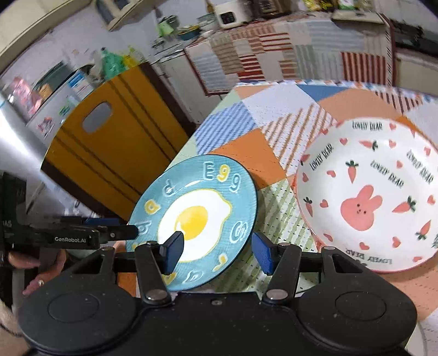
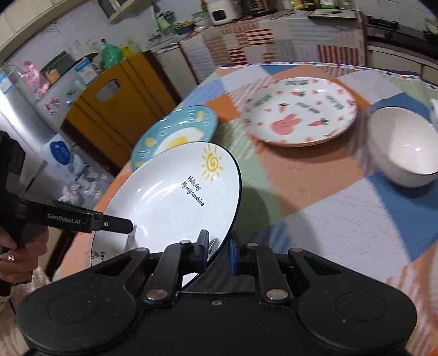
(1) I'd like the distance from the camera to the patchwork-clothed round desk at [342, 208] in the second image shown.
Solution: Somewhere near 8.1 inches.
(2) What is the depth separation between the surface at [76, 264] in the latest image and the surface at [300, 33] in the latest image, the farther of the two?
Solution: Close to 19.5 inches.
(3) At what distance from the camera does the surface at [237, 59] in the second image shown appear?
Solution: The depth is 48.4 inches.
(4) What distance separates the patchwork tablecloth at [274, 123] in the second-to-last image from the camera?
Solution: Approximately 12.9 inches.
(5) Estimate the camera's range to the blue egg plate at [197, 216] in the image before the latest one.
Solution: It's roughly 10.8 inches from the lens.
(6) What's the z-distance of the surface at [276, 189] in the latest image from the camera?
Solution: Somewhere near 10.3 inches.
